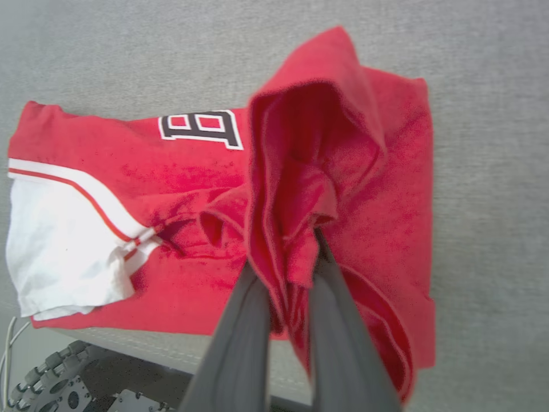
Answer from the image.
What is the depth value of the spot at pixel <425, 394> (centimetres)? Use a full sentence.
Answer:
Relative to the camera, the spot at pixel <425, 394> sits at a depth of 13.2 centimetres.
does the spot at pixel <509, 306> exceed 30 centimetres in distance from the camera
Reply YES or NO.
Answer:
NO.
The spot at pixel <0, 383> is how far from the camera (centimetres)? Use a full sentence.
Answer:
The depth of the spot at pixel <0, 383> is 71.2 centimetres.
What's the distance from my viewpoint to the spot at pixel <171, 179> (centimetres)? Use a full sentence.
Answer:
The distance from the camera to the spot at pixel <171, 179> is 18.9 centimetres.
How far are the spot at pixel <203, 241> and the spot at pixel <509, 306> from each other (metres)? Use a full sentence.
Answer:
The distance separating the spot at pixel <203, 241> and the spot at pixel <509, 306> is roughly 0.168 metres.
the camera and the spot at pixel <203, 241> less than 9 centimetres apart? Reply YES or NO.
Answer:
NO.
